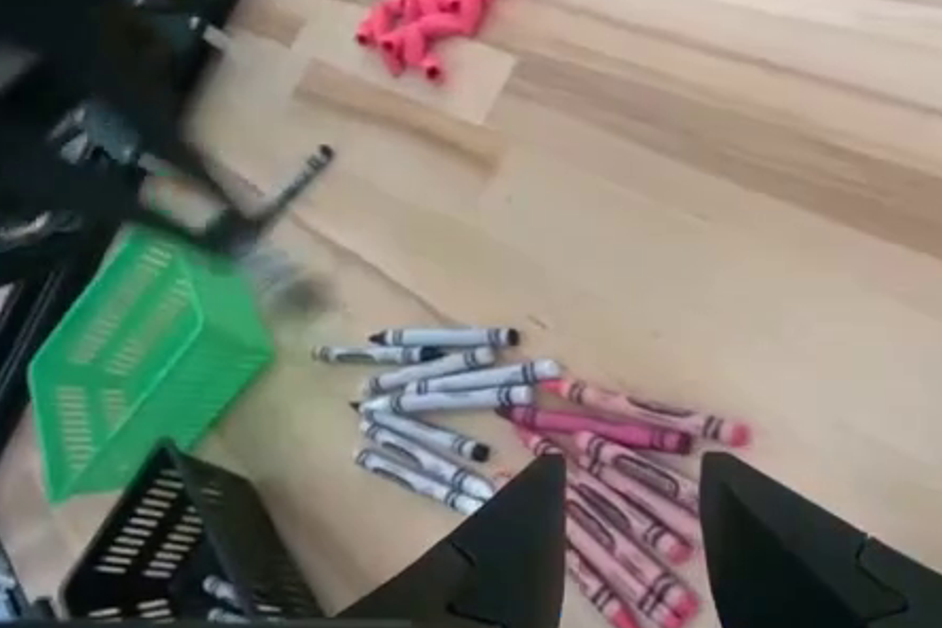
Q1. From the camera's view, to catch the red crayon at pixel (643, 438) before it topples sideways into the grey crayon at pixel (402, 336), put the support on its right or left side?
A1. left

Q2. To push the red crayon at pixel (643, 438) closer to the grey-white crayon at pixel (478, 357), which way in the camera image should the gripper shove it, left or right?
A2. left

